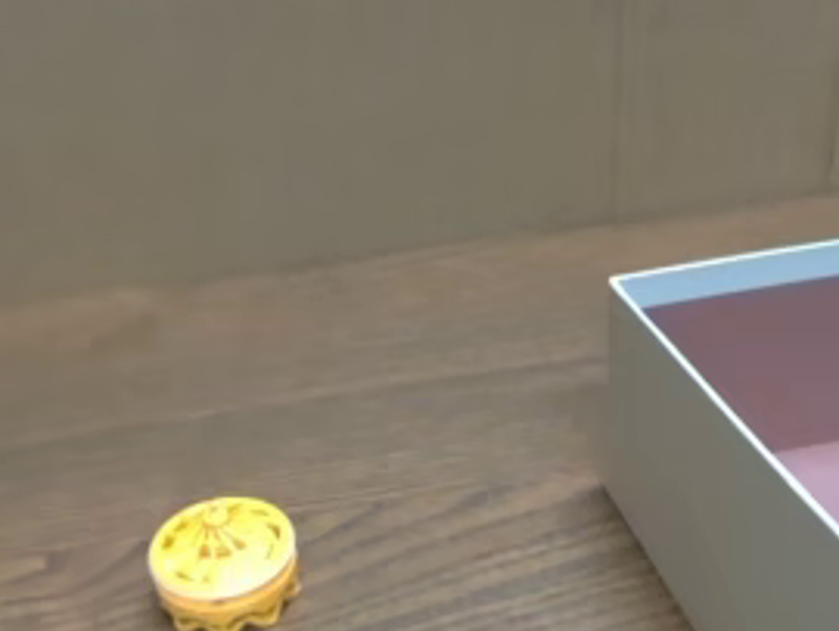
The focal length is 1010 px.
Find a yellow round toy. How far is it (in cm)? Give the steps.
Location: (225, 548)
Opposite edges: (150, 568), (296, 568)
Span in the image = 296 − 150 = 146 px
True span ≈ 4.9 cm
Depth = focal length × true span ÷ span in the image = 1010 × 4.9 ÷ 146 = 33.9 cm
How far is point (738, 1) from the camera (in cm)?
57.7
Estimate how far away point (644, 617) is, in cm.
33.6
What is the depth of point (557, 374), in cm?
47.8
